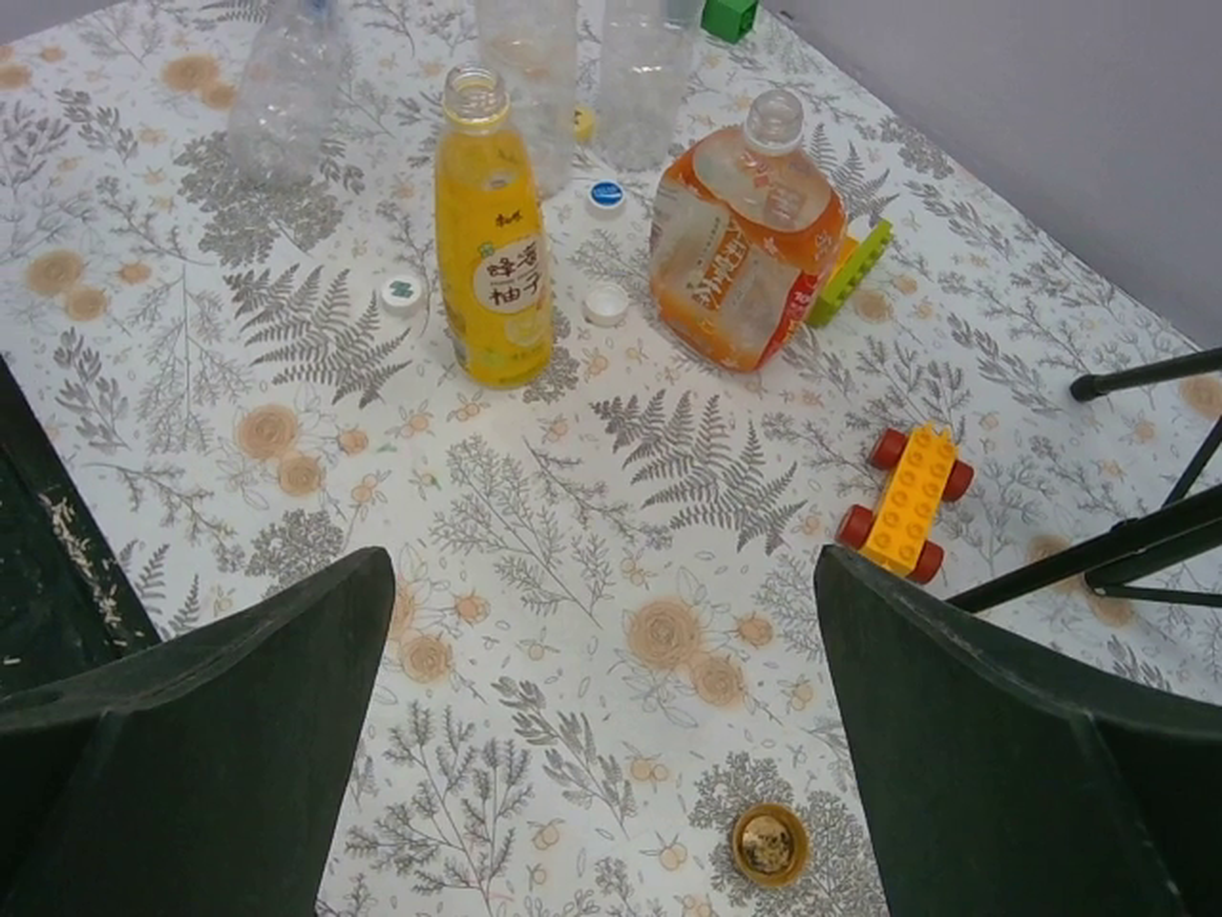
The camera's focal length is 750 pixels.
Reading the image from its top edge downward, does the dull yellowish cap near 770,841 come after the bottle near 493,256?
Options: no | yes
yes
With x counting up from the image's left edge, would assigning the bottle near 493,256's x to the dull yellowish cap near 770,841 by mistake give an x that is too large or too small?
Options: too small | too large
too small
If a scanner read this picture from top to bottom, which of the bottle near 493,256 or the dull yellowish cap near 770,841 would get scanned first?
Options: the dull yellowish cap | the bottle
the bottle
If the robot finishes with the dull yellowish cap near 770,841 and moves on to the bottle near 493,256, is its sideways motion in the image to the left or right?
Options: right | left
left
